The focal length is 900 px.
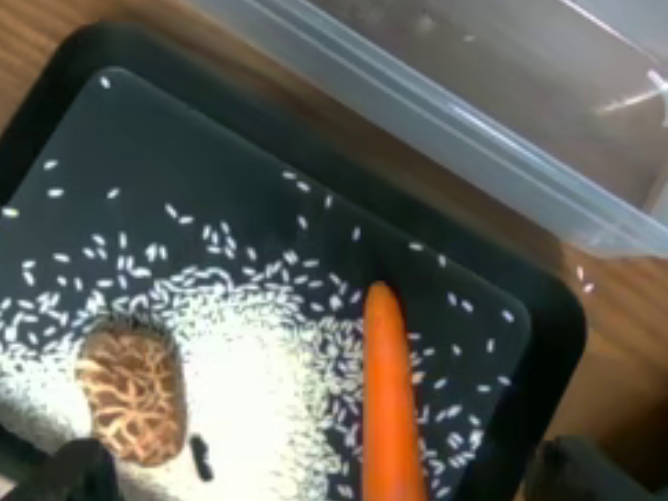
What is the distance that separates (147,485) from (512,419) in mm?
172

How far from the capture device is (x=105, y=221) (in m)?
0.411

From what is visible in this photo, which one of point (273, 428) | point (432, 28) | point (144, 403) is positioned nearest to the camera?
point (144, 403)

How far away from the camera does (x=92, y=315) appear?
40.6cm

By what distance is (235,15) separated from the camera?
394mm

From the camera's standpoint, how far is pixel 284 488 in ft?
1.368

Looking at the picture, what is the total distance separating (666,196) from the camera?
45.2cm

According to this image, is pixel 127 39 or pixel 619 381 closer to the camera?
pixel 127 39

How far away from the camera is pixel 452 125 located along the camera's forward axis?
368mm

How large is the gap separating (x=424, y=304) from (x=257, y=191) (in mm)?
98

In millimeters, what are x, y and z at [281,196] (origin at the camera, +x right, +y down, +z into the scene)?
(-25, -26, 428)

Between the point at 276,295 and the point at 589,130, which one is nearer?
the point at 276,295

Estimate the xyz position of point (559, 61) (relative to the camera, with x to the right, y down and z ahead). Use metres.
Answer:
(0.118, -0.099, 0.463)

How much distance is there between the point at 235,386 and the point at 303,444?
41 millimetres

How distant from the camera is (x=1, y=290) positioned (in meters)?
0.399

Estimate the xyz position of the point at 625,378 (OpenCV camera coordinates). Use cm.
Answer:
(14.6, 6.3, 45.7)

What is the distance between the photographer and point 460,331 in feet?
1.446

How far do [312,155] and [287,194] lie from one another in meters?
0.022

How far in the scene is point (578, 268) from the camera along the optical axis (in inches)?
17.99

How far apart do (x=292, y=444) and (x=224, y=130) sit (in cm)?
14.9

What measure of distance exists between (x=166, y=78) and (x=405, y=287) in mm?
152

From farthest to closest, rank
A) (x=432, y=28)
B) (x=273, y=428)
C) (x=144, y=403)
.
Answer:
(x=432, y=28) → (x=273, y=428) → (x=144, y=403)

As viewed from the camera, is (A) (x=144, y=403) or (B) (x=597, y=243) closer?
(A) (x=144, y=403)
